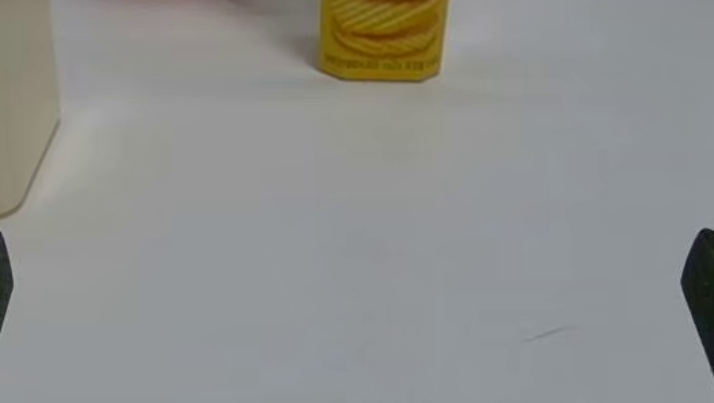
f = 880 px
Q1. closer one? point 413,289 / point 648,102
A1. Point 413,289.

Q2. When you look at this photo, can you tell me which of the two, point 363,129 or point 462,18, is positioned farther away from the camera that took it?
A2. Point 462,18.

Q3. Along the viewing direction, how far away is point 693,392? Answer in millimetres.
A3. 273 millimetres.

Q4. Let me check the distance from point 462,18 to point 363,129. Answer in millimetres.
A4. 151 millimetres.

